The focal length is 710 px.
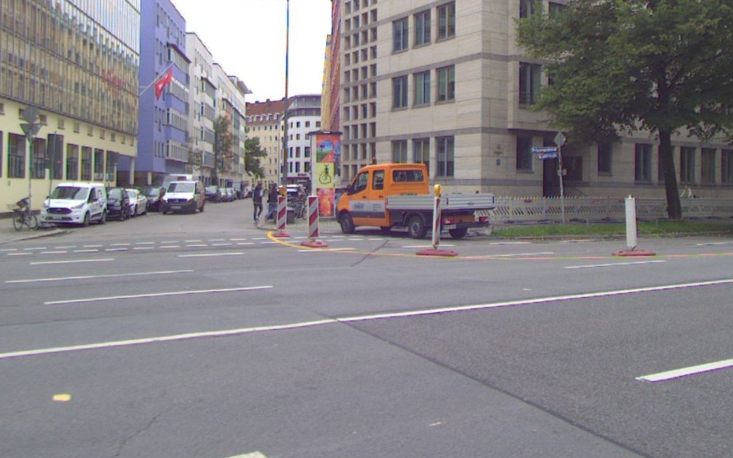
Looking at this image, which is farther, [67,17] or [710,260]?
[67,17]

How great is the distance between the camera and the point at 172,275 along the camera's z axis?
10.3 meters

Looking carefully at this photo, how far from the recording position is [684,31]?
26613 millimetres

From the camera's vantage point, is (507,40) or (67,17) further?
(67,17)

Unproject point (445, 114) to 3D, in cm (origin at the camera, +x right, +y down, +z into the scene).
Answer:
(383, -536, 3467)

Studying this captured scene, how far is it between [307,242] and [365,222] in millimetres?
9089

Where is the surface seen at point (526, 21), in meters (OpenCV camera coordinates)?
(6.41, -8.00, 28.35)

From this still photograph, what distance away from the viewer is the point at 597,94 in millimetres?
25768

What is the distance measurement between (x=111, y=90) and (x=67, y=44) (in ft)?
31.2

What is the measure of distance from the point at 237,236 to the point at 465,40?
18532mm

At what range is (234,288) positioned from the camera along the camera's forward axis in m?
9.12

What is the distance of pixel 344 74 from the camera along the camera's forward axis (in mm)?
42912

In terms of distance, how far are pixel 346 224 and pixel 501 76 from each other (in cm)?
1284

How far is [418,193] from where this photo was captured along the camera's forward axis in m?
21.8

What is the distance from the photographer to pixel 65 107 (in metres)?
37.5

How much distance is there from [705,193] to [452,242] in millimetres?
27185

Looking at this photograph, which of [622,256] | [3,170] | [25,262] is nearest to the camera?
[25,262]

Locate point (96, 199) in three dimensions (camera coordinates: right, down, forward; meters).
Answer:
(-11.76, -1.22, 30.59)

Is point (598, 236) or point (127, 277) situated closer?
point (127, 277)

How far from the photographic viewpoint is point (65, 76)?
3728 cm

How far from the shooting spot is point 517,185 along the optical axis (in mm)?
34399

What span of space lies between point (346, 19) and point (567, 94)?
19.8 meters

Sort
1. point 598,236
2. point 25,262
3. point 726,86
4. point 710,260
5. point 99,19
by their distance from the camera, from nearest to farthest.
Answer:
1. point 25,262
2. point 710,260
3. point 598,236
4. point 726,86
5. point 99,19
